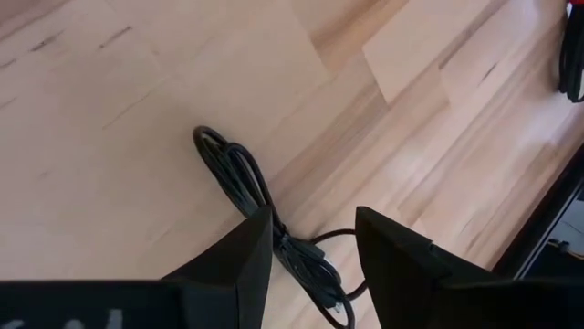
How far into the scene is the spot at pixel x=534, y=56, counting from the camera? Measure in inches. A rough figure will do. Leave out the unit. 10
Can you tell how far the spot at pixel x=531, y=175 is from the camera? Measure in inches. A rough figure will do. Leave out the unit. 13
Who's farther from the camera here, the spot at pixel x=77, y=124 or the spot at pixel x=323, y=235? spot at pixel x=323, y=235
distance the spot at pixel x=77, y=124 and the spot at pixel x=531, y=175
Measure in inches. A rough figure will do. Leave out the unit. 16
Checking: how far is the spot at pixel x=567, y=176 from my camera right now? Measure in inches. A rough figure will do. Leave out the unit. 14
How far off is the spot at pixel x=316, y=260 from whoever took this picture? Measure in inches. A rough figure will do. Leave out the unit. 6
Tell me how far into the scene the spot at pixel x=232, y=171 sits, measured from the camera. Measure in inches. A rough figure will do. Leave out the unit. 5
